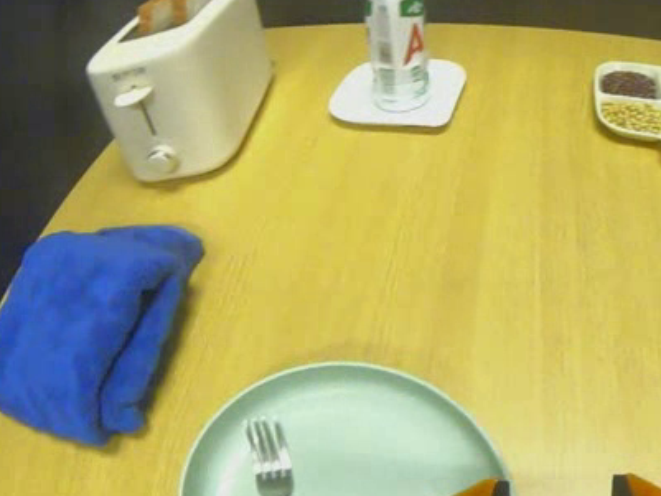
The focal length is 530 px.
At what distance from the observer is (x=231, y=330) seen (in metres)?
0.38

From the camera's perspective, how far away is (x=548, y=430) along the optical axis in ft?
0.93

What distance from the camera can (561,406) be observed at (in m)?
0.29

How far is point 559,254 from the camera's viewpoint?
37.5 centimetres

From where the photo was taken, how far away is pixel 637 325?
31.6 centimetres

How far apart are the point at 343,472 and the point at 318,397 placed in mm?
55

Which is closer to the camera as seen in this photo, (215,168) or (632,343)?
(632,343)

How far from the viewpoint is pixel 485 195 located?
433 mm

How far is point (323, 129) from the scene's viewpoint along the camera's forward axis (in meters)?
0.54

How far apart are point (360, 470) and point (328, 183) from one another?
0.28m

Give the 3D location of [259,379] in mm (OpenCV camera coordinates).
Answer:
(-54, 98, 352)

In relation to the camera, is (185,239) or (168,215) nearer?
(185,239)

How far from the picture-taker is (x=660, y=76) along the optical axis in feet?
1.67

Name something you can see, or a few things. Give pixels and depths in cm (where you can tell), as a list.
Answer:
- folded blue towel [88, 330]
- counter [556, 320]: 33.6 cm
- pale green plate [375, 439]: 29.9 cm
- white toaster [178, 81]: 42.4 cm
- bottle [398, 30]: 45.5 cm
- fork [274, 493]: 28.9 cm

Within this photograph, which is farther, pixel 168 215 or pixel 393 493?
pixel 168 215

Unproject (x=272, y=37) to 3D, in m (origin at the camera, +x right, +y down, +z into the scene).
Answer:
(-0.116, -0.348, 0.740)

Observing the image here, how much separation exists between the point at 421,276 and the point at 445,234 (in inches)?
1.90

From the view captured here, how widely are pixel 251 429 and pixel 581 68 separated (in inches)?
22.49
